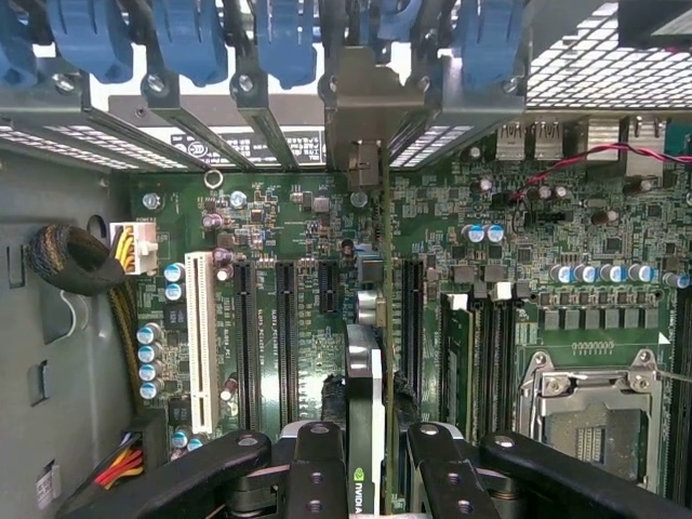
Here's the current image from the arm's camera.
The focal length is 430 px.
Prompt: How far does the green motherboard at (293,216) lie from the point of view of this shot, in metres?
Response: 0.208 m

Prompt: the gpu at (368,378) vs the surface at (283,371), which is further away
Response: the surface at (283,371)

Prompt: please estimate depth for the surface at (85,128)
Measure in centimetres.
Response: 11.1 cm

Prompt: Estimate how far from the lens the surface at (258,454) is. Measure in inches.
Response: 3.7 in

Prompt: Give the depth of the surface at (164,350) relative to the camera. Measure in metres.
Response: 0.209 m

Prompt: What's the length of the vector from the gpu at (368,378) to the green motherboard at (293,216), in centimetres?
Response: 10.1 cm

